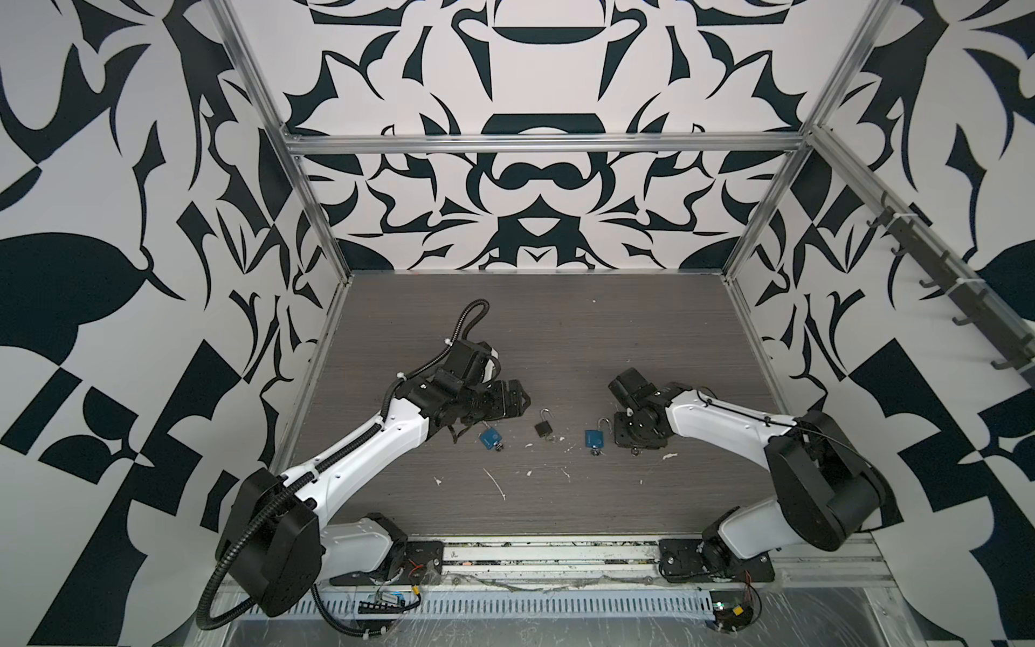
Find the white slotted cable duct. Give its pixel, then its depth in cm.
(644, 605), 72.1 cm
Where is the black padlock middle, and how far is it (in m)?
(543, 428), 0.926 m
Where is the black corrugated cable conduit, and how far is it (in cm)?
(470, 304), 66.0 cm
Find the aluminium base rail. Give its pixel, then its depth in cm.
(860, 563), 77.1 cm
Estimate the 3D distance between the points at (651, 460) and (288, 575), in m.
0.703
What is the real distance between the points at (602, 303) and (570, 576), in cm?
70.3
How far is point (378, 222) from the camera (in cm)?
114.8
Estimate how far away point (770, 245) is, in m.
1.102
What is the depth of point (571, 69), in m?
0.853
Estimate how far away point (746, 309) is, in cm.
122.6
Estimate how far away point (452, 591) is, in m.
0.726
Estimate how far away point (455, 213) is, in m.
1.129
